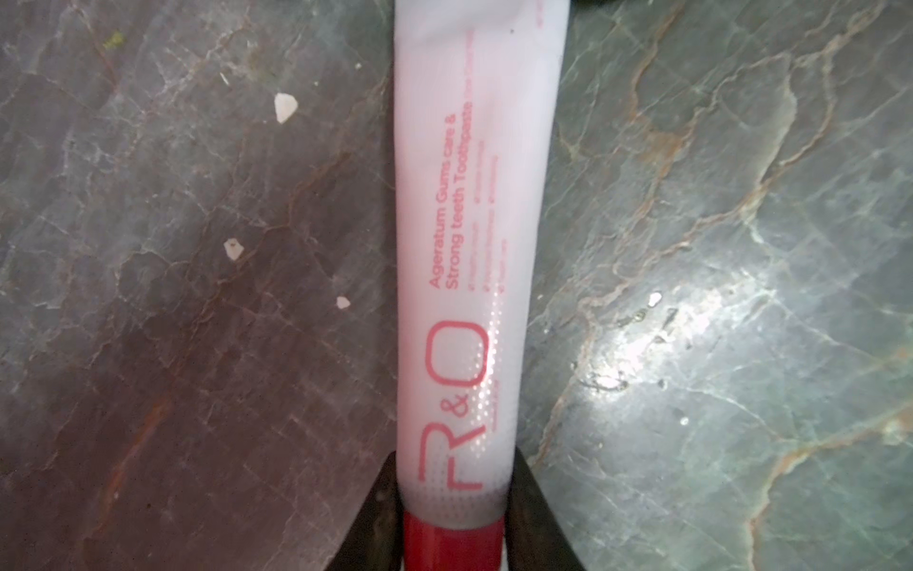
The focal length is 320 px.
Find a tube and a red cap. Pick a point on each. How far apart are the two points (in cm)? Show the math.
Tube: at (477, 72), depth ≈ 8.1 cm
Red cap: at (439, 550), depth ≈ 7.3 cm
Offset across the image ≈ 10.7 cm
Depth offset = 8.1 - 7.3 = 0.8 cm
Distance = sqrt(offset across the image^2 + depth offset^2) = sqrt(10.7^2 + 0.8^2) = 10.7 cm
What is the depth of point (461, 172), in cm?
7.8
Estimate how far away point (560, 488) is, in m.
0.100
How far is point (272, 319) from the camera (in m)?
0.112
